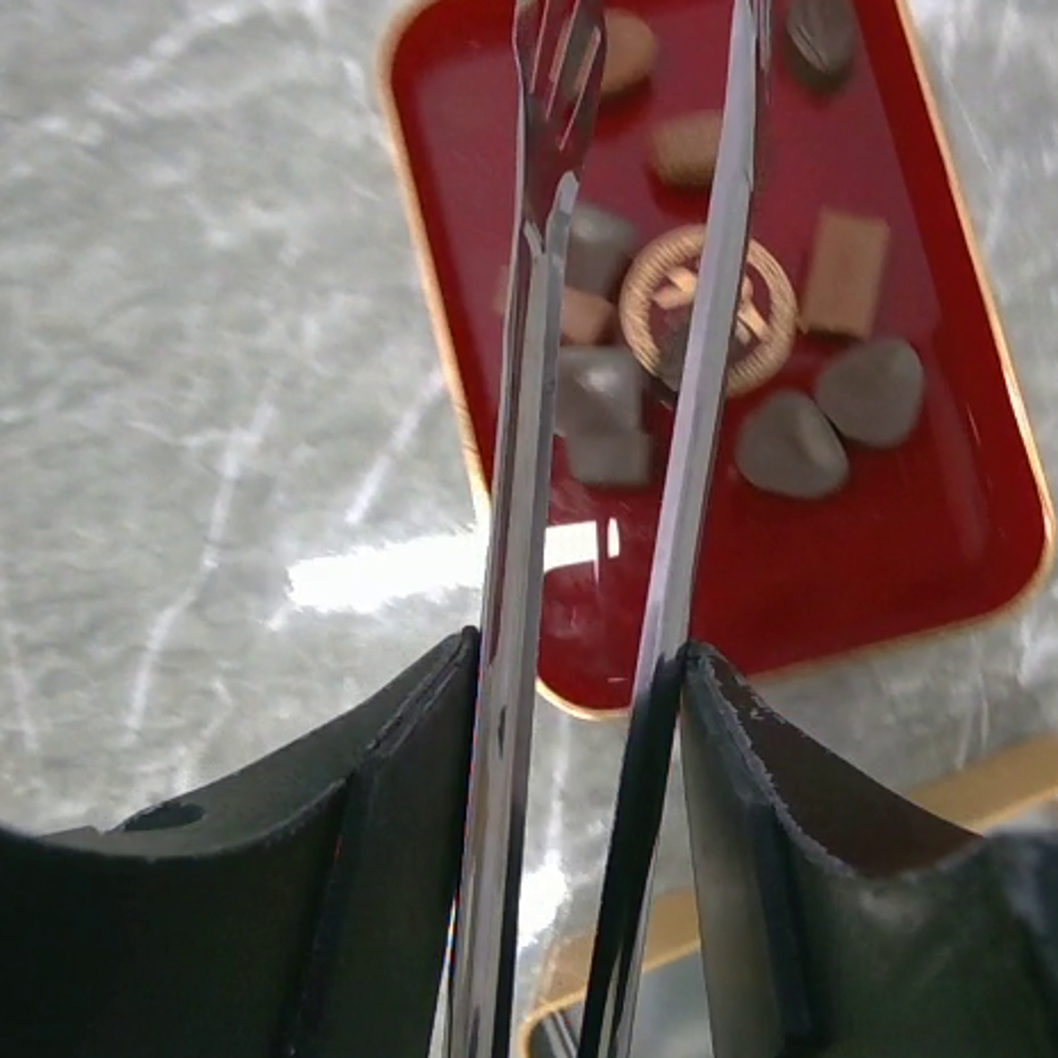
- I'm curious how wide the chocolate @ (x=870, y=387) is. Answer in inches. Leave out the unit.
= 1.3
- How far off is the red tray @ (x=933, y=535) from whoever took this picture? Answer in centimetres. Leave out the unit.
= 28.6
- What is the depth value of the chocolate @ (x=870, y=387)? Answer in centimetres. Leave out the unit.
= 27.0
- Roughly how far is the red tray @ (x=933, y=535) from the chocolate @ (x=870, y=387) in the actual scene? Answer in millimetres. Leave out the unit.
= 53
